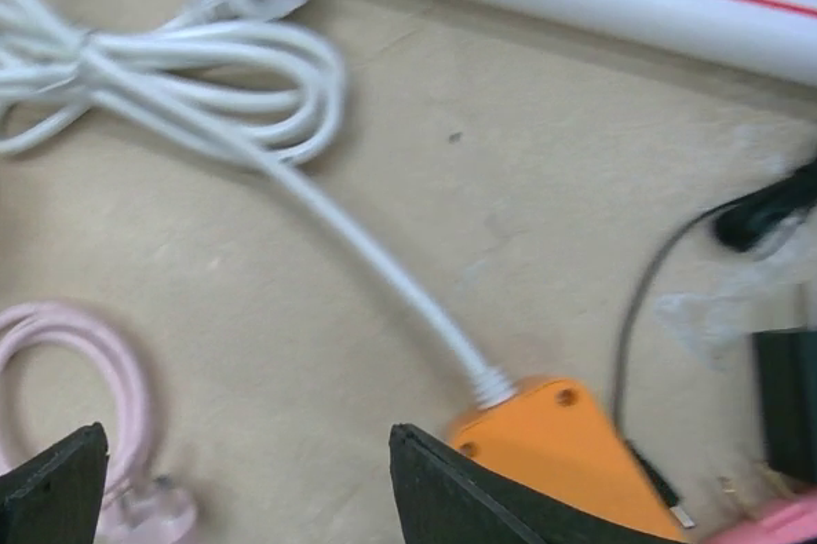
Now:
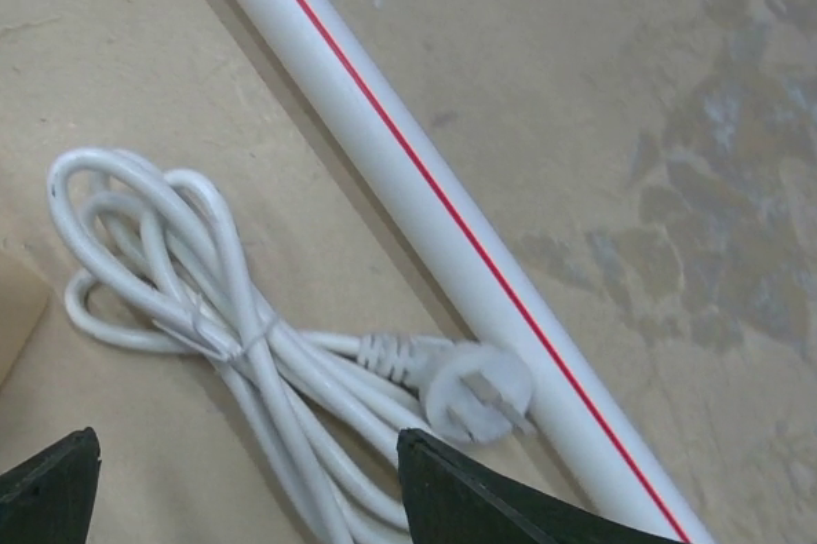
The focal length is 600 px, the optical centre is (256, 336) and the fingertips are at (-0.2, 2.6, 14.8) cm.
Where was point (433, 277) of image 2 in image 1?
out of view
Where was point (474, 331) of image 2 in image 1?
out of view
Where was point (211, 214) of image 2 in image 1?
out of view
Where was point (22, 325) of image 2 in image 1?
out of view
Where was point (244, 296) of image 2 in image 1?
[58, 28]
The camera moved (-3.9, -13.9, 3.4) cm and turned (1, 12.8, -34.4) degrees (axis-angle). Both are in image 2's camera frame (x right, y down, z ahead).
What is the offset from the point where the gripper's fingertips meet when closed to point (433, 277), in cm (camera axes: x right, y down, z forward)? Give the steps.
Match in image 1: out of view, so can't triangulate
Depth ≈ 20.9 cm
Right of the camera = (x − centre x) × depth ÷ focal length = (433 − 256) × 20.9 ÷ 600 = 6.2 cm
Down from the camera = (y − centre y) × depth ÷ focal length = (277 − 336) × 20.9 ÷ 600 = -2.1 cm
Offset = (right, down, depth) − fingertips = (6.2, -2.1, 20.9) − (-0.2, 2.6, 14.8) = (6.4, -4.7, 6.1) cm
Between the fingers? no
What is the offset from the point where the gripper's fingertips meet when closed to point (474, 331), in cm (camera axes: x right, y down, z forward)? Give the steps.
Match in image 1: out of view, so can't triangulate
Depth ≈ 20.5 cm
Right of the camera = (x − centre x) × depth ÷ focal length = (474 − 256) × 20.5 ÷ 600 = 7.4 cm
Down from the camera = (y − centre y) × depth ÷ focal length = (331 − 336) × 20.5 ÷ 600 = -0.2 cm
Offset = (right, down, depth) − fingertips = (7.4, -0.2, 20.5) − (-0.2, 2.6, 14.8) = (7.6, -2.8, 5.7) cm
Between the fingers? no
